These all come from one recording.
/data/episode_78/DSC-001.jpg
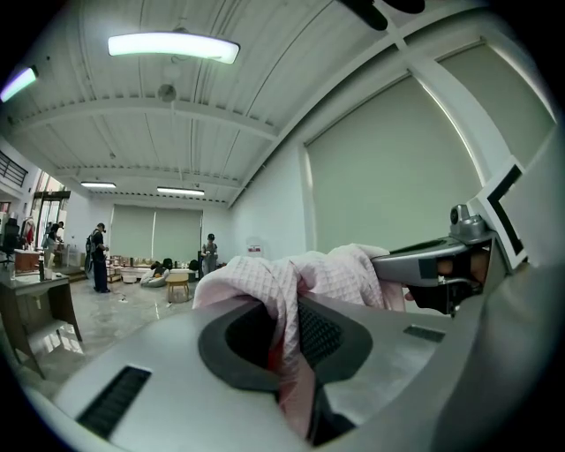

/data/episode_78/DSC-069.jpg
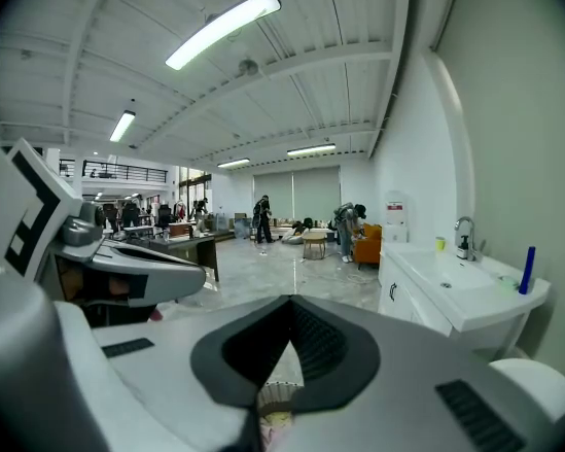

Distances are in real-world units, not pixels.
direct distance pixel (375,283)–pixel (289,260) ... 6 ft.
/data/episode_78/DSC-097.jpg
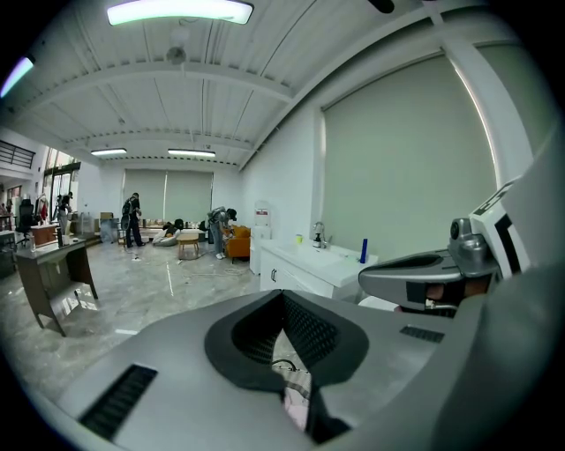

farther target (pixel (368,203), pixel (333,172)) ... Pixel (333,172).
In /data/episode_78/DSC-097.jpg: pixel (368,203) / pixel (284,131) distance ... 6 ft.
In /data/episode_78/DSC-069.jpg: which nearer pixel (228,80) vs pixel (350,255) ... Pixel (228,80).
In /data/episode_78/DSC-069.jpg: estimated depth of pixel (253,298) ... 6 ft.
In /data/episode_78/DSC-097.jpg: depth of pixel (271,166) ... 8 ft.
